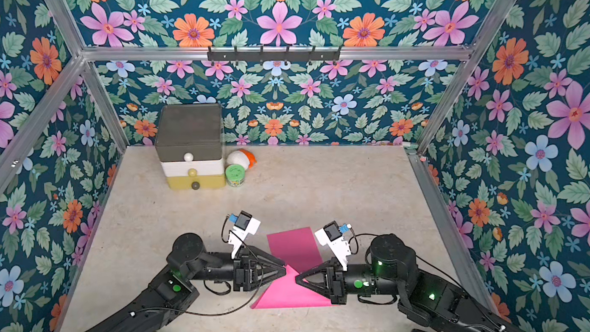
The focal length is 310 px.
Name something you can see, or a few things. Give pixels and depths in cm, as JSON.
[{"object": "orange white plush toy", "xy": [238, 156], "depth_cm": 111.3}, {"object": "small drawer cabinet", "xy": [189, 147], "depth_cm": 94.5}, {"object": "black hook rail", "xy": [262, 56], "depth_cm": 94.8}, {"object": "green lidded can", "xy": [235, 174], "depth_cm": 107.0}]
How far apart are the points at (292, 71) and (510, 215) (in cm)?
74.8
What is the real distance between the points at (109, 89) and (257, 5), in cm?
58.1
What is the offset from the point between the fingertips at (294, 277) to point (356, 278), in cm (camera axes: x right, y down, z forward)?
10.9, -1.9, -5.8
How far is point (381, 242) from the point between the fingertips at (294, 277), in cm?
19.6
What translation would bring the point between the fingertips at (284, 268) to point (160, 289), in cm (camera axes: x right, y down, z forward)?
-23.8, 2.4, -4.9
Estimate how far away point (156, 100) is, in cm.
110.1
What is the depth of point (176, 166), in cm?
100.8
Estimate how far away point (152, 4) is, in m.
0.848
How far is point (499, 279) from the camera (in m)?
0.888
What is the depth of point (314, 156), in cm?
120.5
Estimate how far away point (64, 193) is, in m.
0.916
